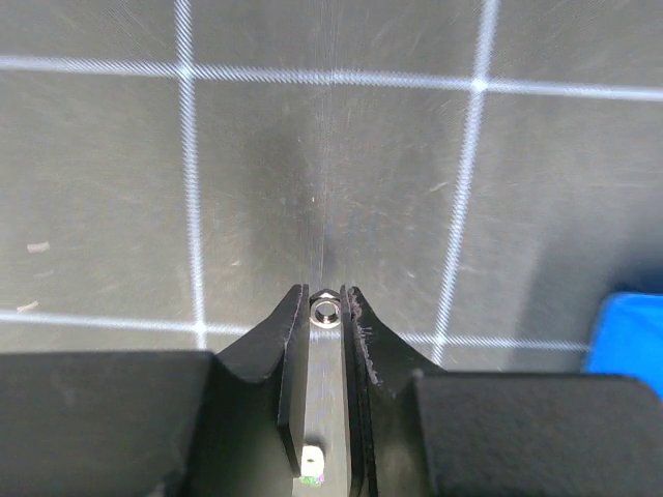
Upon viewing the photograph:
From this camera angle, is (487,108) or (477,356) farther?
(477,356)

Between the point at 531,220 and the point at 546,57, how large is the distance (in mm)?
61

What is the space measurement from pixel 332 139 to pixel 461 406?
0.448ft

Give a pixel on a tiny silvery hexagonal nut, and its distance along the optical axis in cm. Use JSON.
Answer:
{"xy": [325, 311], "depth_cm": 15.3}

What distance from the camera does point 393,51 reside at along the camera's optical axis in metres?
0.146

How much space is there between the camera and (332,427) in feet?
0.661

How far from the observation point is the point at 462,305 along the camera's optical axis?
7.05 inches

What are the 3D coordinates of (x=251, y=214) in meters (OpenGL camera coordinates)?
(-0.034, 0.014, -0.167)

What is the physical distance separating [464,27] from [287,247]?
0.107 meters

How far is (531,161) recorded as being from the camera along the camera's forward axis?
158 mm

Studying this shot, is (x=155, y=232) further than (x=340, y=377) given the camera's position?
No

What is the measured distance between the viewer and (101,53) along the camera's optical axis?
5.82 inches

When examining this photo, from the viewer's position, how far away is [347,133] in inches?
6.14

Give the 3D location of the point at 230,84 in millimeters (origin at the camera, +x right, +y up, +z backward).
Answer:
(-38, 61, -151)

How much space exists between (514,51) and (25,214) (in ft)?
0.670

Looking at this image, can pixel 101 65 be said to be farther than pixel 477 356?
No

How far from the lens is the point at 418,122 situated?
6.08 inches

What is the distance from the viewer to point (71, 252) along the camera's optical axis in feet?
0.568
